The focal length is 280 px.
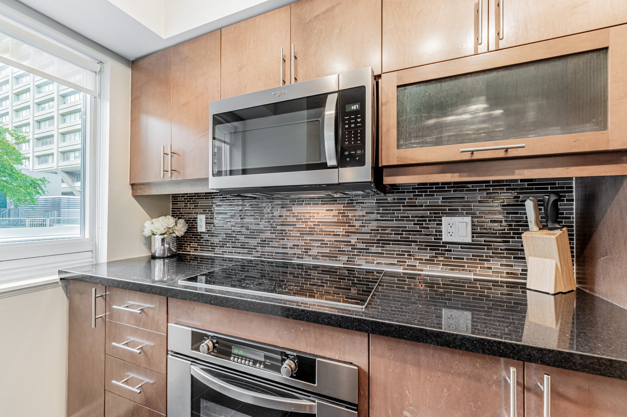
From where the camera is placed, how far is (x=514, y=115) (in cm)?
94

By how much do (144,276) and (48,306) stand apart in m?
0.60

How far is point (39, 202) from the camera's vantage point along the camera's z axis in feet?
4.72

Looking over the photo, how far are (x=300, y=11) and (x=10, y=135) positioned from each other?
152 cm

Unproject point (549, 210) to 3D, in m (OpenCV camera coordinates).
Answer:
(0.88, 0.01, 1.03)

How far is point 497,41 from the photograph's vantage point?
950 mm

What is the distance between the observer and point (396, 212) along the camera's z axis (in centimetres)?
138

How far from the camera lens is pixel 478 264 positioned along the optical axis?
1.24m

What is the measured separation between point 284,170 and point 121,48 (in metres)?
1.38

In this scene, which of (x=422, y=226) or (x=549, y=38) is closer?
(x=549, y=38)

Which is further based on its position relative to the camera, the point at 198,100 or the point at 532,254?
the point at 198,100

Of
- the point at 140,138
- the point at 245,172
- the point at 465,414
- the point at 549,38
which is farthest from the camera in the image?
the point at 140,138

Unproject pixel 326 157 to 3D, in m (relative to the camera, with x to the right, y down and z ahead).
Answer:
(0.05, -0.20, 1.11)

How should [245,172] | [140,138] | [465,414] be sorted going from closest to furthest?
[465,414], [245,172], [140,138]

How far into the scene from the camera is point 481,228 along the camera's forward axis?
1.24 metres

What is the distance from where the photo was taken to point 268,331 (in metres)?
0.94

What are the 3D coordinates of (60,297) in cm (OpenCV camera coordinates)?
(-132, 46, 144)

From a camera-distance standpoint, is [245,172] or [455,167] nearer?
[455,167]

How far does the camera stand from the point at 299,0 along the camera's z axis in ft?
4.19

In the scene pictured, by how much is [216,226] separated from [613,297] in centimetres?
189

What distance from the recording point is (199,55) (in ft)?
5.00

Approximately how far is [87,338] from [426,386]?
1.58m

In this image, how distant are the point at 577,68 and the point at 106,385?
2.26m
